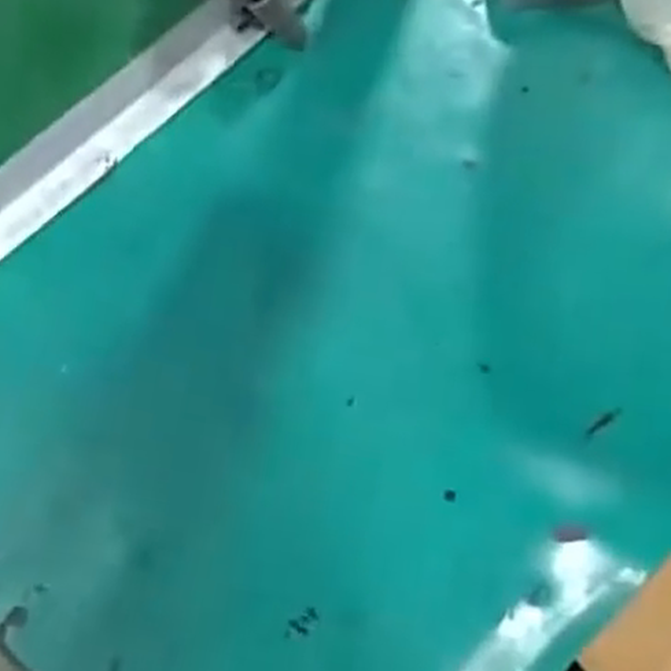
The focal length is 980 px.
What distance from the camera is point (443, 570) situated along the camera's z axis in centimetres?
41.1

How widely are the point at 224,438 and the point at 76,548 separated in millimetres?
76

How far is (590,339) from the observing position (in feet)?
1.433

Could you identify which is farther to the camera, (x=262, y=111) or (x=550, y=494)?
(x=262, y=111)

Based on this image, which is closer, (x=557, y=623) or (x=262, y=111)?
(x=557, y=623)

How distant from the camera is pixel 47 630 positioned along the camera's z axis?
1.322 feet

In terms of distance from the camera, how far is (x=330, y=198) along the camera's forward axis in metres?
0.453

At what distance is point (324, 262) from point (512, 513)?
0.137 metres

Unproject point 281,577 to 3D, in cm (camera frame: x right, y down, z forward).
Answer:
(-2.2, 9.9, 40.8)

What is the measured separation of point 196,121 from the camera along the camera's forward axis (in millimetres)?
467

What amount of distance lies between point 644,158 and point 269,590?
264mm

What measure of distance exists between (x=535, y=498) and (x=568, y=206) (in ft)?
0.448

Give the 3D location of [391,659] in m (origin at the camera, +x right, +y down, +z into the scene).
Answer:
(0.023, 0.130, 0.401)

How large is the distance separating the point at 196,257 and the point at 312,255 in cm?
5.2

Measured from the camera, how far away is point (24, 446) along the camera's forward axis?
423 mm

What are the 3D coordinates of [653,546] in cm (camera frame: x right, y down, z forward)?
(13.0, 8.6, 40.6)

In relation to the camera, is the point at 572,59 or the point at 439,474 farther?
the point at 572,59

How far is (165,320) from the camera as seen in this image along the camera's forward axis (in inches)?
16.97

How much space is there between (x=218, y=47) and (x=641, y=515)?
0.290m

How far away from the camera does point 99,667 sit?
0.397 meters

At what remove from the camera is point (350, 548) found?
16.24 inches
